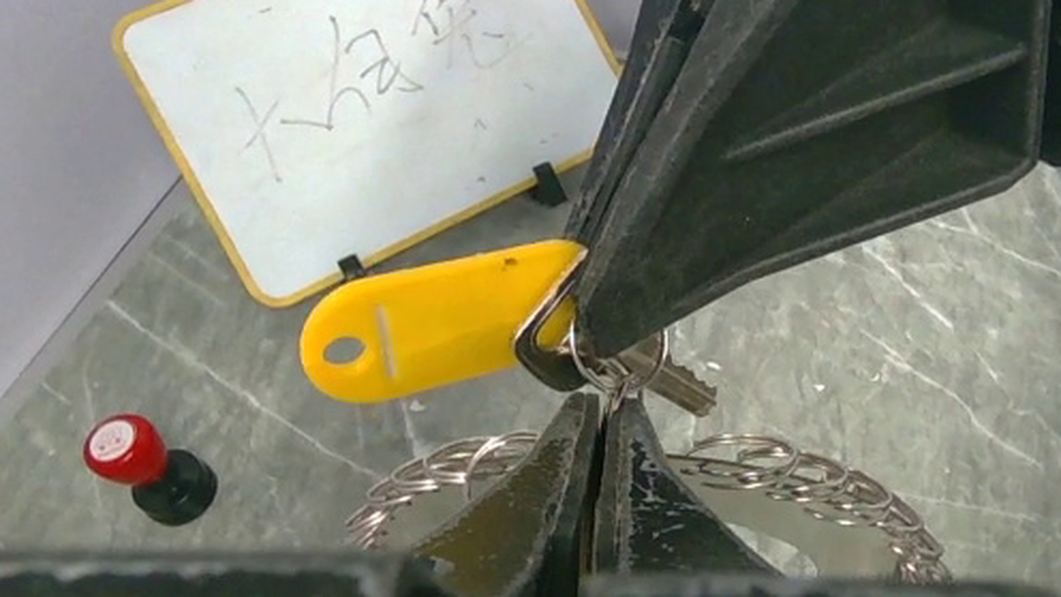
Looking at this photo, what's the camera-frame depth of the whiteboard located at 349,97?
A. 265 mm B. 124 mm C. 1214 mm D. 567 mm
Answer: D.
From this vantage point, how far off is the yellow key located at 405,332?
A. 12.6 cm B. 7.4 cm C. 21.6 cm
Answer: A.
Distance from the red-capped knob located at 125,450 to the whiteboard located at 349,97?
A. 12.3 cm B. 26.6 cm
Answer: B.
